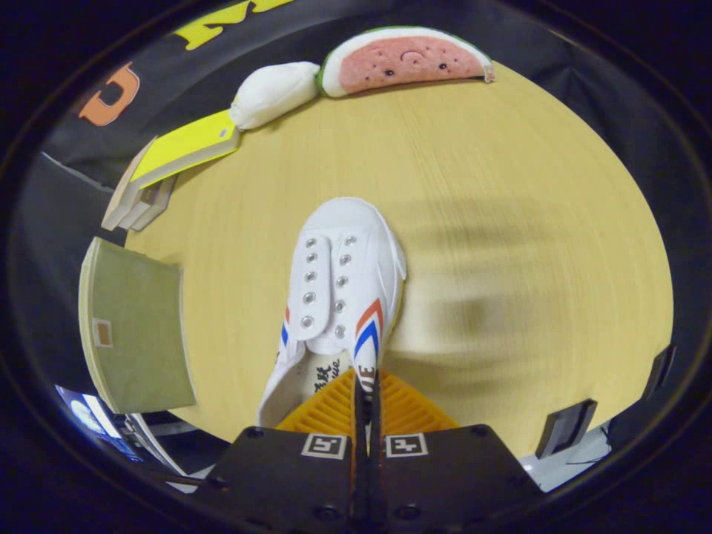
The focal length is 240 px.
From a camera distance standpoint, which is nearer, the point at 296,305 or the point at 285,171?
the point at 296,305

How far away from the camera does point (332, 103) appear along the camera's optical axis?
1.065 feet

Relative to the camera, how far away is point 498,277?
0.577ft

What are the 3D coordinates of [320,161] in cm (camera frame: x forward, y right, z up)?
(28.1, -4.7, 15.8)

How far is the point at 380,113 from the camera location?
0.278m

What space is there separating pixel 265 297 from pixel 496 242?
241mm

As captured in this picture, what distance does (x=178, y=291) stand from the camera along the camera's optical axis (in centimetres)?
30.8

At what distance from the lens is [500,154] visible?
0.665 ft

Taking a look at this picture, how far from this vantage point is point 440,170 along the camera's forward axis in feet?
0.725

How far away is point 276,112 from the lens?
31.4 centimetres

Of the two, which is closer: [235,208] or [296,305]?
[296,305]

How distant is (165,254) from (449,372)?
522mm

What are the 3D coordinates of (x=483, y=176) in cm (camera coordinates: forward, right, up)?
(20.3, 13.0, 10.8)

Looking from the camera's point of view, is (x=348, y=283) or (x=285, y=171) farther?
(x=285, y=171)

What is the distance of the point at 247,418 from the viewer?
0.719 ft

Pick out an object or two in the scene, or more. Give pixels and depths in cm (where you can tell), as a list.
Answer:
- watermelon-slice plush (403,59)
- green flat panel (136,326)
- white plush (273,93)
- white canvas shoe (340,289): 16.0 cm
- wooden table (518,222): 18.0 cm
- yellow book (188,144)

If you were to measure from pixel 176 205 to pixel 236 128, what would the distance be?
0.234 m

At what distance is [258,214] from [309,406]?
10.65 inches
